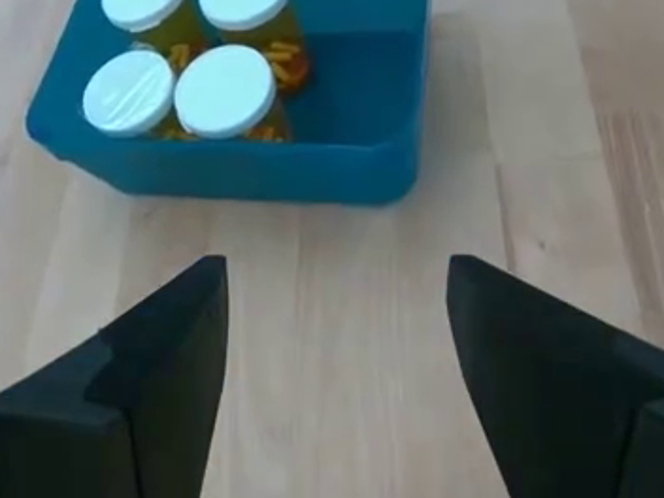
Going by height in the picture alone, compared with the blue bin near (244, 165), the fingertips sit lower.
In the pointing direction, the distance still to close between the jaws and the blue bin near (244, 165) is 15.2 centimetres.
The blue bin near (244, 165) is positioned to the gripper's left.
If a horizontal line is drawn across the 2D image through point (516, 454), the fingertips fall above it.
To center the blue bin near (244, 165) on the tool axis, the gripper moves 2.9 centimetres left and 2.9 centimetres down.
